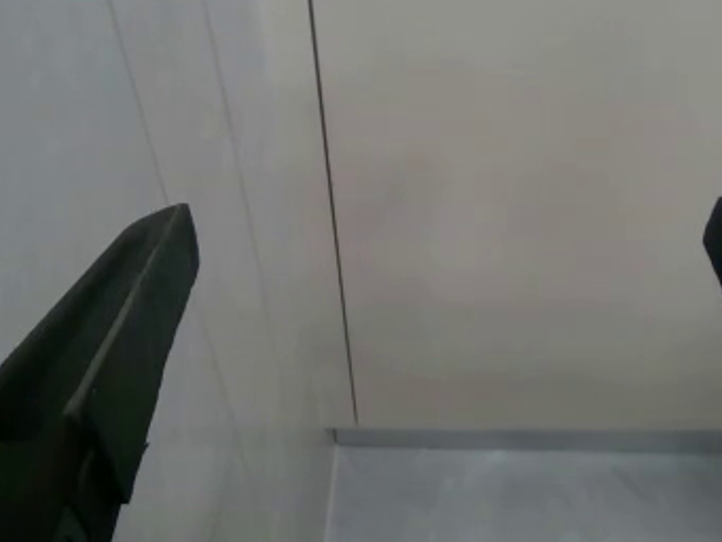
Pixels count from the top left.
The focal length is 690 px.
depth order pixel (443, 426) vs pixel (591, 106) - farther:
pixel (443, 426)
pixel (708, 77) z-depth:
0.444 m
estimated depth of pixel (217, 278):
0.350 m
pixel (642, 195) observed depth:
0.508 m
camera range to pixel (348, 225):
0.538 m
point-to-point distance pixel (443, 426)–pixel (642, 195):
0.322 m
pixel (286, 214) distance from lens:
0.506 m
